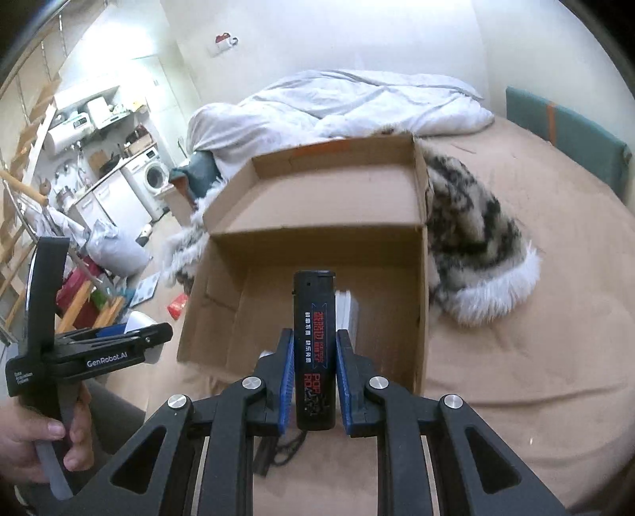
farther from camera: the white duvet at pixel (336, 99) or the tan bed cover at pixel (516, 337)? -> white duvet
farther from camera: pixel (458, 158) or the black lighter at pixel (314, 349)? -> pixel (458, 158)
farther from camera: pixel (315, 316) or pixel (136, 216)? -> pixel (136, 216)
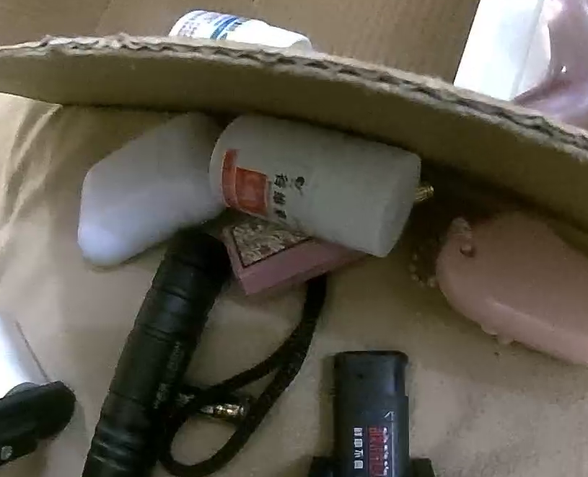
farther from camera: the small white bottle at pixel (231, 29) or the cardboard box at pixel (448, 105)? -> small white bottle
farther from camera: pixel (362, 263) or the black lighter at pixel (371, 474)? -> pixel (362, 263)
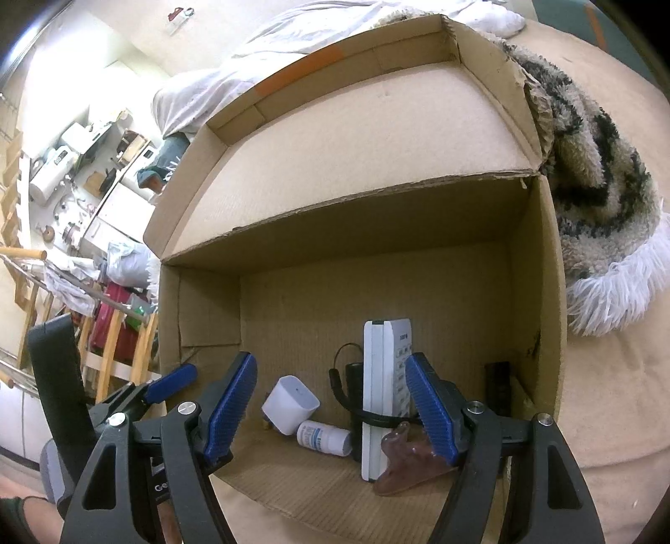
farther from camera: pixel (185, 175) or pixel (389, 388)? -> pixel (185, 175)
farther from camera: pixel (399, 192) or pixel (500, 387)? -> pixel (500, 387)
